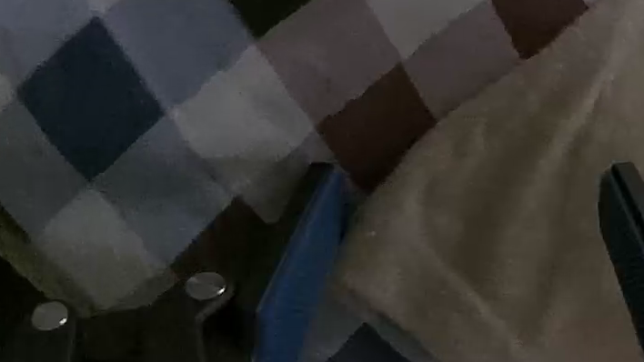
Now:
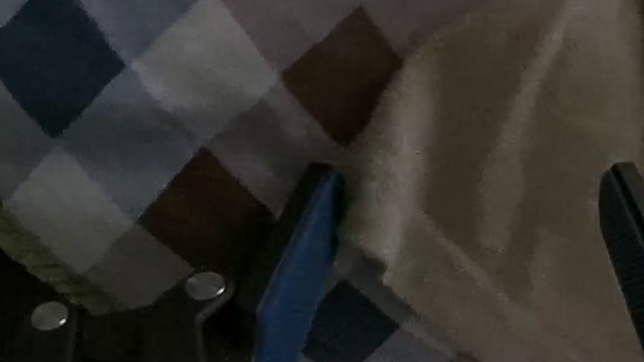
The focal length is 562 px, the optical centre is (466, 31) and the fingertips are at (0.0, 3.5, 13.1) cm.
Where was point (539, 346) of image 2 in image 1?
out of view
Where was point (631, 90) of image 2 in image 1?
out of view
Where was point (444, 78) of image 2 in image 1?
[475, 138]
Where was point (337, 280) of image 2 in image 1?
[360, 320]
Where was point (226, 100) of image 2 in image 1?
[261, 150]
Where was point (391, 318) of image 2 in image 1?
[408, 360]
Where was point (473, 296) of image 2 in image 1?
[490, 344]
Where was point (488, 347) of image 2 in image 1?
out of view
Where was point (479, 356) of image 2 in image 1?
out of view
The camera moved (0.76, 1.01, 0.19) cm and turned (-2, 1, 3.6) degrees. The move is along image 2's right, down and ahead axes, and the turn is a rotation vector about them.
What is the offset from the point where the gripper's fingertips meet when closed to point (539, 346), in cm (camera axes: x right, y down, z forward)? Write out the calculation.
Match in image 1: out of view, so can't triangulate
Depth ≈ 16.1 cm
Right of the camera ≈ 2.4 cm
Down from the camera ≈ 10.2 cm
From the fingertips = (right, down, depth) - fingertips = (2.4, 10.2, 16.1) - (0.0, 3.5, 13.1) = (2.4, 6.7, 3.0) cm
Between the fingers? no
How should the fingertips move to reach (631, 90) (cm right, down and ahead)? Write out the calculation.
Match in image 1: out of view, so can't triangulate
Depth ≈ 16.1 cm
Right of the camera ≈ 4.9 cm
Down from the camera ≈ 1.7 cm
From the fingertips = (right, down, depth) - fingertips = (4.9, 1.7, 16.1) - (0.0, 3.5, 13.1) = (4.9, -1.8, 3.0) cm
Between the fingers? no
